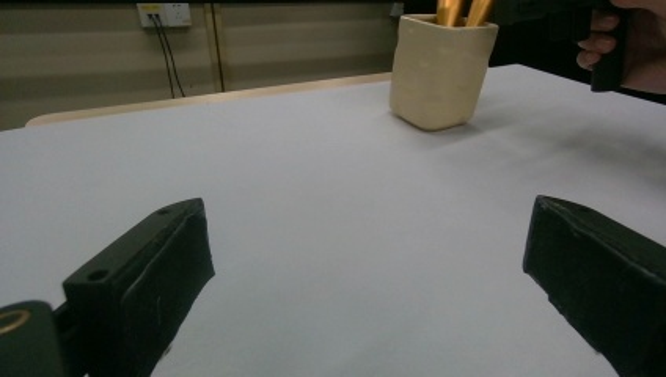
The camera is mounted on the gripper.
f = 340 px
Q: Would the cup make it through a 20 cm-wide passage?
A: yes
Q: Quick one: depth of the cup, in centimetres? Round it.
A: 33 cm
